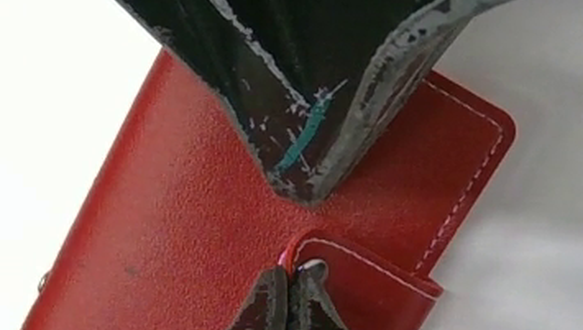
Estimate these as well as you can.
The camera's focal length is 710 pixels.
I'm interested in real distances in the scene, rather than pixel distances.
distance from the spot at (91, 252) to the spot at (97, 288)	8 millimetres.
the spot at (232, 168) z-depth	155 millimetres.
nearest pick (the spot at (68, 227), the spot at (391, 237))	The spot at (391, 237).
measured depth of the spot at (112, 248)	161 millimetres.
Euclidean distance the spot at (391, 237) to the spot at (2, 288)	104 millimetres.
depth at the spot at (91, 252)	162 millimetres.
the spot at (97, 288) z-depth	161 millimetres.
